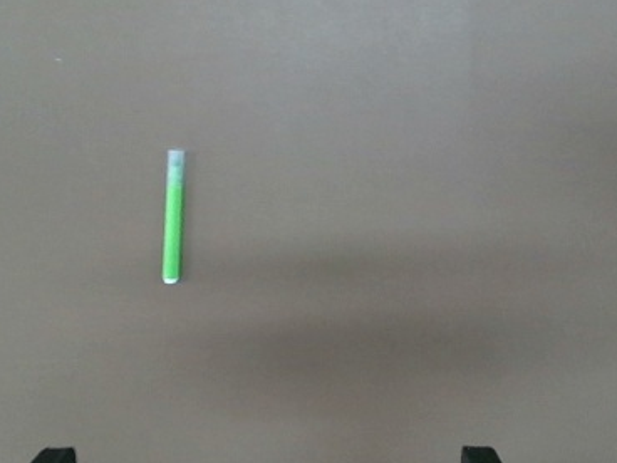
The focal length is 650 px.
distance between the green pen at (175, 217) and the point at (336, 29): 9.2 inches
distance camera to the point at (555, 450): 25.9 inches
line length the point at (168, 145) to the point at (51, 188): 5.0 inches
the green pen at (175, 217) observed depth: 24.8 inches
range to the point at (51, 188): 25.1 inches
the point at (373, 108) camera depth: 23.6 inches
